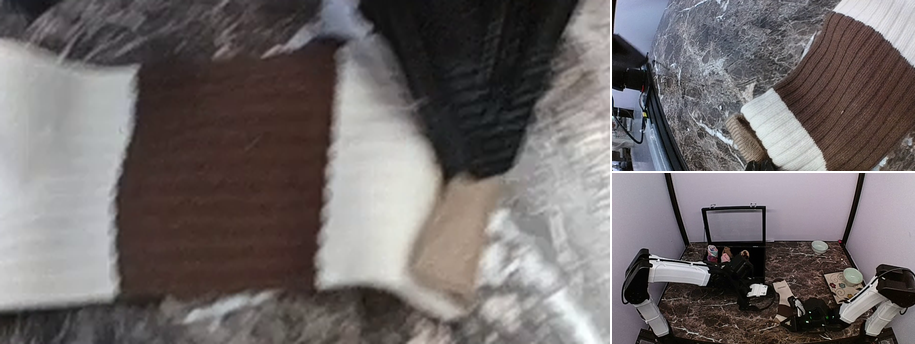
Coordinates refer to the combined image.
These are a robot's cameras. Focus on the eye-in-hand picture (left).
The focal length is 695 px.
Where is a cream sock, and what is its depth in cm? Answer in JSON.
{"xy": [35, 217], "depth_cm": 21.1}
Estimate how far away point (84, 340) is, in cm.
19.9
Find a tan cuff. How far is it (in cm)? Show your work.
Location: (449, 239)
Opposite edges: (438, 290), (468, 179)
Size in the image = √((468 - 438)² + (290 - 179)²) = 115 px
Actual size ≈ 2.9 cm
Depth = focal length × actual size / size in the image = 695 × 2.9 / 115 = 17.5 cm
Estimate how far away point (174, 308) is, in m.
0.193
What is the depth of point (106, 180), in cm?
20.7
